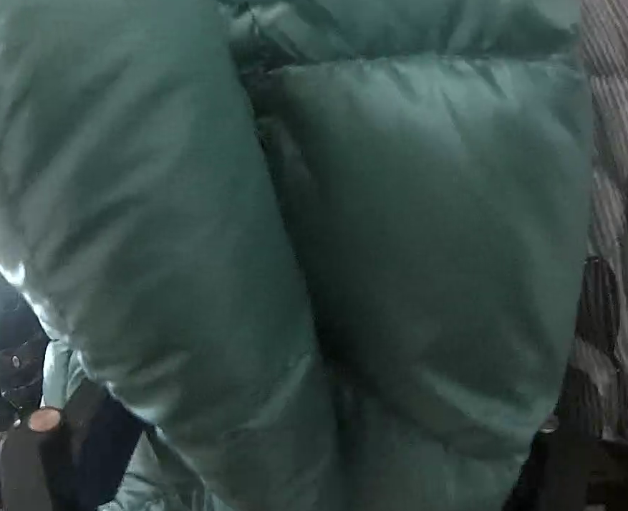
The depth of the point at (588,373) is 0.084 m.
The depth of the point at (626,88) is 0.073 m.
The depth of the point at (612,217) is 0.079 m.
The depth of the point at (601,122) is 0.079 m.
The depth of the point at (209,435) is 0.070 m.
